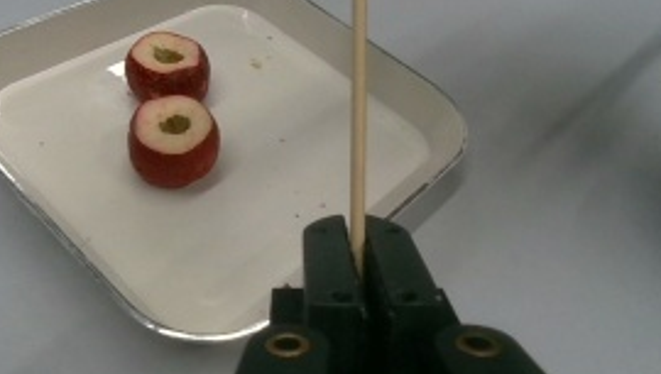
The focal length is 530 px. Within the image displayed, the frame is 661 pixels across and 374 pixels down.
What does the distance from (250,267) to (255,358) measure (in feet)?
0.342

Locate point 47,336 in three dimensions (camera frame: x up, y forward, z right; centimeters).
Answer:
(-4.2, 14.3, -8.1)

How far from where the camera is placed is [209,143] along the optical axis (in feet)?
0.580

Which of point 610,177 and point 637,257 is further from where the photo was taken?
point 610,177

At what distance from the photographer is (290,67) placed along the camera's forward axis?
0.239m

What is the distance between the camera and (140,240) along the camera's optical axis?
167 millimetres

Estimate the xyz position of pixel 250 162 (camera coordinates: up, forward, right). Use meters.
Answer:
(0.009, 0.198, -0.030)

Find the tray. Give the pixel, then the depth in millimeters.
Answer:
(439, 121), 223 millimeters

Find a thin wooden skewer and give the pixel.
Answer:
(361, 84)

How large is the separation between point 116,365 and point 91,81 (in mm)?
118

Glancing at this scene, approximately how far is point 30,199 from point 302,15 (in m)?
0.148

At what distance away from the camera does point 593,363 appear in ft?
0.579

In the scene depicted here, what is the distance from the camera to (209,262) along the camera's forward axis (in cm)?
16.7

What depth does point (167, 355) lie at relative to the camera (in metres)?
0.147

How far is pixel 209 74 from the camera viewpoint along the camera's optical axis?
210 millimetres

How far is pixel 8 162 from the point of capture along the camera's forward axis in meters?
0.175

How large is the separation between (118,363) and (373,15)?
0.215 m

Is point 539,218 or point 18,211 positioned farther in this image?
point 539,218

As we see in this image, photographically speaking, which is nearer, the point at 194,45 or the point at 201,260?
the point at 201,260
